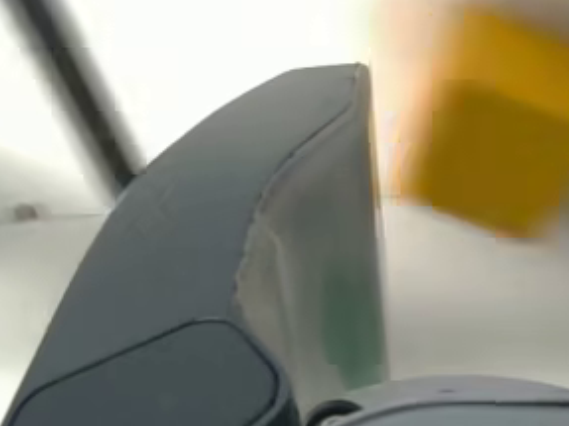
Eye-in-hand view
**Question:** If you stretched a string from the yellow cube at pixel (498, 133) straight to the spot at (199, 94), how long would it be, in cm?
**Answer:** 10.5 centimetres

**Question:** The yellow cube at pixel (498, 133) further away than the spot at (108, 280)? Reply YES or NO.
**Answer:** YES

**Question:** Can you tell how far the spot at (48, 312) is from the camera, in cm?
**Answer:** 34.5 centimetres

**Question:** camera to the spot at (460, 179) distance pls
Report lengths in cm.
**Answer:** 18.6 centimetres

